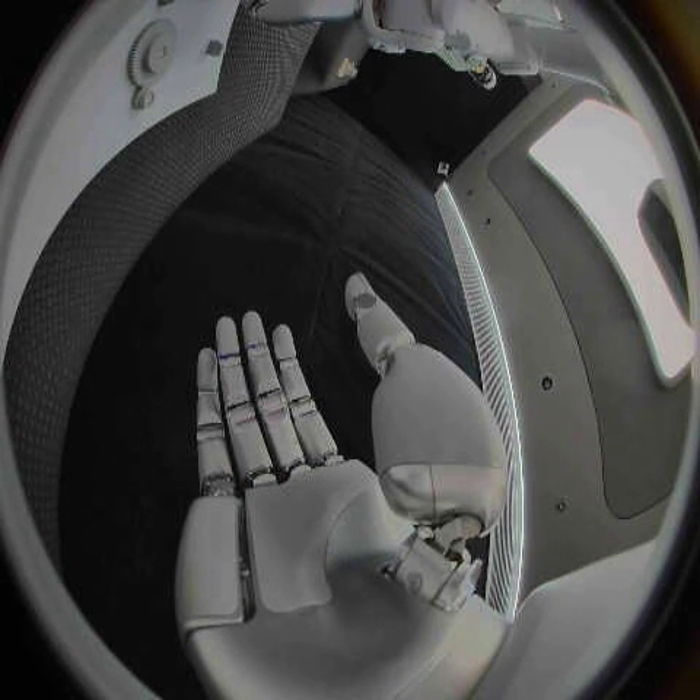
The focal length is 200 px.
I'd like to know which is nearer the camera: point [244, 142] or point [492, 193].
point [244, 142]
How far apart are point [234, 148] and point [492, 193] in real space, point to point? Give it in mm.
2594
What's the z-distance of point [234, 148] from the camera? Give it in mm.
325
